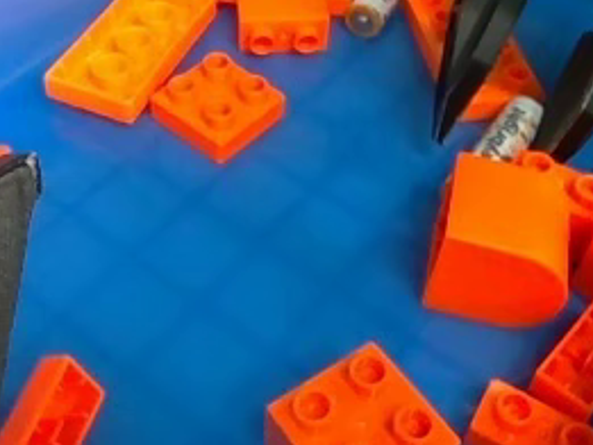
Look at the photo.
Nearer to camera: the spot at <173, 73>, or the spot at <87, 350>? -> spot at <87, 350>
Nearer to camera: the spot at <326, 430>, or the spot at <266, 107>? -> spot at <326, 430>
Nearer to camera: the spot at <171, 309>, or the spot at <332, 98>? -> spot at <171, 309>
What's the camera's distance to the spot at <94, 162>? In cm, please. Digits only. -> 26.5
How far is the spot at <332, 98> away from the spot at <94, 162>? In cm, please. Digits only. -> 7.9
